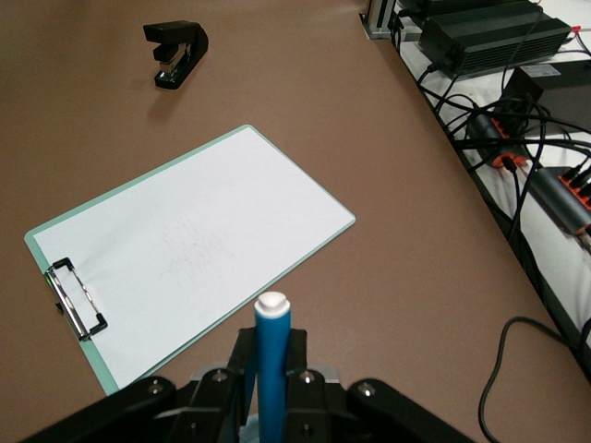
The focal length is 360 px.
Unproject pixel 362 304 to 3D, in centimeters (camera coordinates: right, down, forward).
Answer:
(6.7, 8.4, 36.9)

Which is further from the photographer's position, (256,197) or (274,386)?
(256,197)

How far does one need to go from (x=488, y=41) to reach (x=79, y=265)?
0.692 meters

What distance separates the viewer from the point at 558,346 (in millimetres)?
355

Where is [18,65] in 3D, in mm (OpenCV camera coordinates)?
(-450, -253, 570)

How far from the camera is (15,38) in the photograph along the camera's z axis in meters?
0.615

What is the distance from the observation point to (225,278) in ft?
1.228

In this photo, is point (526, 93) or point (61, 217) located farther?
point (526, 93)

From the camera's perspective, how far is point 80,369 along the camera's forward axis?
317 mm

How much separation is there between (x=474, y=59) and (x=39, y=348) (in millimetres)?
721

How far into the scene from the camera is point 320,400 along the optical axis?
0.346 feet

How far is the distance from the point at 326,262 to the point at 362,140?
0.210m

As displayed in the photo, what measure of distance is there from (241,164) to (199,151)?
62 mm

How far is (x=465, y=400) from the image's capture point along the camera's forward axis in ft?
1.054

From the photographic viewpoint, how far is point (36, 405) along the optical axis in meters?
0.299

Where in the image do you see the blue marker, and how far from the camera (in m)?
(275, 323), 0.150 m

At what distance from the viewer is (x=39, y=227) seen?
39.8 centimetres

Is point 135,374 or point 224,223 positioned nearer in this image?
point 135,374
